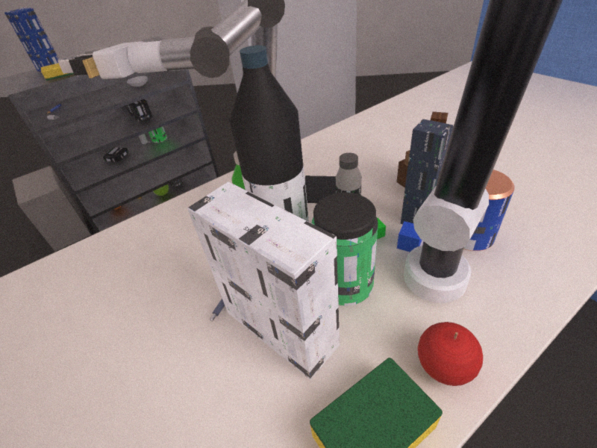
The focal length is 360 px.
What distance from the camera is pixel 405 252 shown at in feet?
1.864

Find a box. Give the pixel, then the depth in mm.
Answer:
(272, 273), 327 mm

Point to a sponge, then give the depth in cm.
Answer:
(377, 413), 35.7 cm

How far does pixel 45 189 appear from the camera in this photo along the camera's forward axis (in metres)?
1.529

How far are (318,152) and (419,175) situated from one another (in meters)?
0.326

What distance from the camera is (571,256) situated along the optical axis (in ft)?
1.742

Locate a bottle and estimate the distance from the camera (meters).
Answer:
(268, 136), 0.424 meters

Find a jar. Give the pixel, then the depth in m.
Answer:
(351, 242), 0.417 m

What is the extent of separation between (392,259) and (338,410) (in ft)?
0.855

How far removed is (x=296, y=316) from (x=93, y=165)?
5.364ft

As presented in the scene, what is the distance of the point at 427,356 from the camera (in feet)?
1.282

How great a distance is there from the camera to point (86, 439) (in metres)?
0.403

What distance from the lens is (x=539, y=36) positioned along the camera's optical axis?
277 millimetres

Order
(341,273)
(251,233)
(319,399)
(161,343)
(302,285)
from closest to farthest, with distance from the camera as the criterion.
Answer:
(302,285) < (251,233) < (319,399) < (341,273) < (161,343)

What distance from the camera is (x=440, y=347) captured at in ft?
1.255

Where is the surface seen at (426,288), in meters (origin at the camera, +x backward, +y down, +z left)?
(-0.479, 0.087, -0.172)

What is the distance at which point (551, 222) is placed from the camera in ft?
1.922

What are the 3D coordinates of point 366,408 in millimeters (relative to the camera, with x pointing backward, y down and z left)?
(-361, 187, -69)

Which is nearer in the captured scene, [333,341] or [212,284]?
[333,341]

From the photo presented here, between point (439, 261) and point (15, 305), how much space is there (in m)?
0.642

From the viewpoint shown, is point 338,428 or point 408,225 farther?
point 408,225
